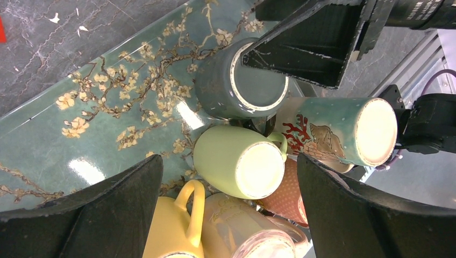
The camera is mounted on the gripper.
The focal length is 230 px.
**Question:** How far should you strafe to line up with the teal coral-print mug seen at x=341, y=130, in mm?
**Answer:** right by 118 mm

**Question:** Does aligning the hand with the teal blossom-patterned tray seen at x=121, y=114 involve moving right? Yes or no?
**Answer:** no

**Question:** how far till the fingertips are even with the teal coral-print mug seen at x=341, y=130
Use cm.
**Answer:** 7.4 cm

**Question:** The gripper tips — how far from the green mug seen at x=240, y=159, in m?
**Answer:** 0.070 m

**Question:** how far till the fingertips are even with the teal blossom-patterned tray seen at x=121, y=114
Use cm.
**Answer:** 10.3 cm

